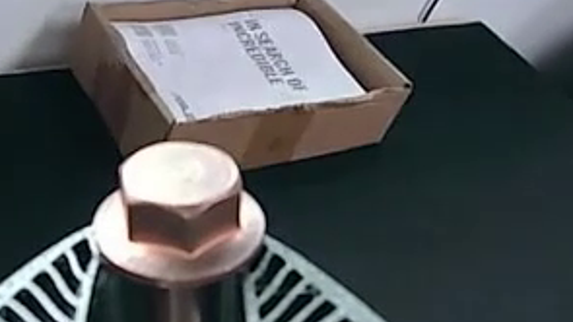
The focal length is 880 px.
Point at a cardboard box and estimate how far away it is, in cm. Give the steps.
Location: (290, 132)
Edges: (87, 92), (395, 68)
Span in pixels = √((395 - 87)² + (92 - 68)²) = 309 px
Actual span ≈ 19.7 cm
Distance from the camera = focal length × actual span / span in pixels = 880 × 19.7 / 309 = 56.1 cm
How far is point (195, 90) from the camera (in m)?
0.493
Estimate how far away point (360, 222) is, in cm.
54.0
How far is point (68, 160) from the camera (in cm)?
48.4
